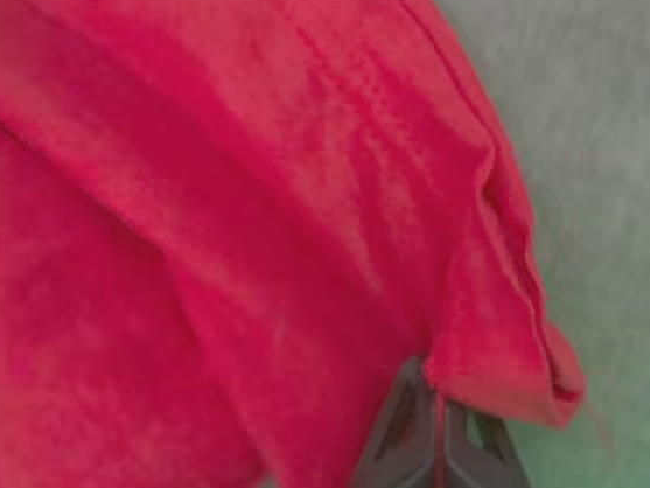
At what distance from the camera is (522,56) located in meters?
0.102

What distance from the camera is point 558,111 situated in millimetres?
99

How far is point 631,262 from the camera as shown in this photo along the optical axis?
0.094 m

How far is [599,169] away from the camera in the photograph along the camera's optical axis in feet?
0.317

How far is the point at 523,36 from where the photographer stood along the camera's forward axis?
10.2cm

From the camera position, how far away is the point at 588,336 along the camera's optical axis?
0.094 metres

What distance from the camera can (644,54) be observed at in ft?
0.318

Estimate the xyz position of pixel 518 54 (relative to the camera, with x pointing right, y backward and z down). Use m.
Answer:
(0.035, -0.102, -0.035)

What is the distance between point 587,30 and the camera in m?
0.100

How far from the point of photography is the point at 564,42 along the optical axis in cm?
10.1
